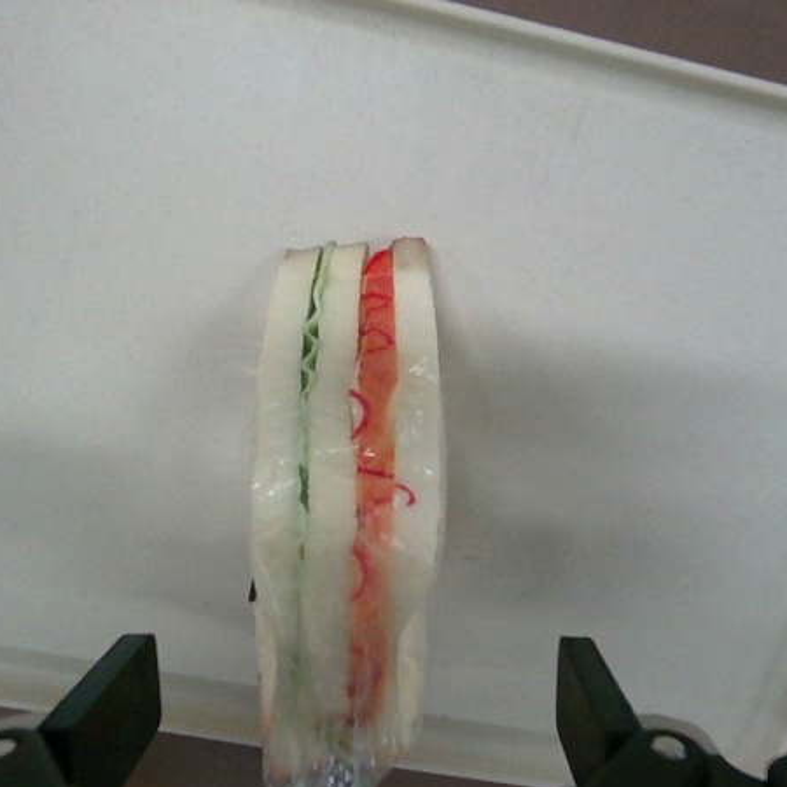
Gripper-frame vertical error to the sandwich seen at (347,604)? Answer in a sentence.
Looking through the wrist camera, the vertical separation between the gripper's forward line and the sandwich seen at (347,604) is 1.1 centimeters up.
